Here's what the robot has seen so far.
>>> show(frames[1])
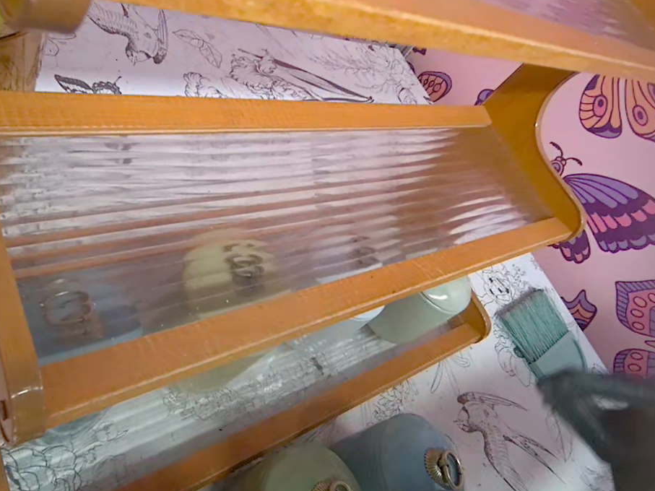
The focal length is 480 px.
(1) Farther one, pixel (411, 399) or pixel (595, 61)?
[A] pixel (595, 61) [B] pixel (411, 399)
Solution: [B]
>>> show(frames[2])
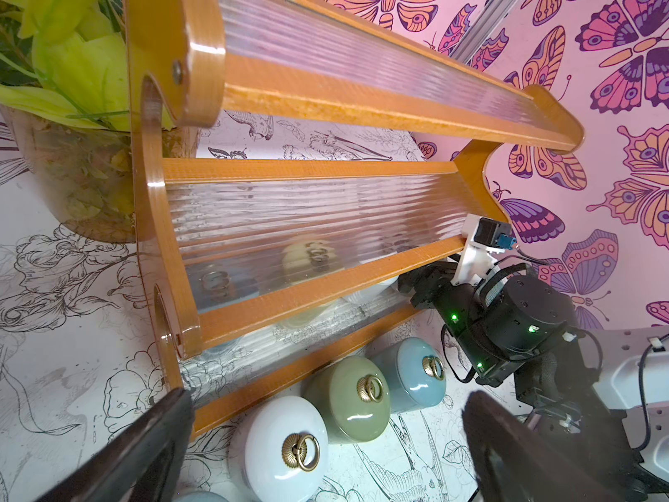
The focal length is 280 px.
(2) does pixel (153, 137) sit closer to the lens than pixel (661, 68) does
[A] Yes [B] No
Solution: [A]
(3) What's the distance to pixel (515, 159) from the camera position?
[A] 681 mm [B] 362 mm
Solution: [A]
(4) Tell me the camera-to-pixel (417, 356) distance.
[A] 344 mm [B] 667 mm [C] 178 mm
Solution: [A]
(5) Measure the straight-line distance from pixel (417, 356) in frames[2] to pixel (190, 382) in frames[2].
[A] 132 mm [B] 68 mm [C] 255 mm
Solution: [C]
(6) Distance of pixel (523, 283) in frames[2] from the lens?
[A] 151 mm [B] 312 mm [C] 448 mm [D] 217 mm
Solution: [B]
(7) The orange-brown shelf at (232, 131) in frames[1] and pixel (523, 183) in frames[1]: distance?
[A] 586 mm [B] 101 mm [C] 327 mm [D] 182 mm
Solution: [C]
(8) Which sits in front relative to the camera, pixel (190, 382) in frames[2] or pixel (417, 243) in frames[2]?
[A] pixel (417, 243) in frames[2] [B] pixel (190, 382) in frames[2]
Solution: [B]
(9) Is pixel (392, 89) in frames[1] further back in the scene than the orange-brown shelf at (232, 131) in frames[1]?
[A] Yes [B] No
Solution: [A]
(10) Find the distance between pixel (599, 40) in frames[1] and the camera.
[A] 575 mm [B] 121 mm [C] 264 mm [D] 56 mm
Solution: [C]
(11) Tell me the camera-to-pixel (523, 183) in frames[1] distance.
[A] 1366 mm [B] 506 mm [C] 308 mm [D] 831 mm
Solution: [B]
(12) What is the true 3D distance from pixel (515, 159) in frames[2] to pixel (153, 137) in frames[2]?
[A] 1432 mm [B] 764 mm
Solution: [B]
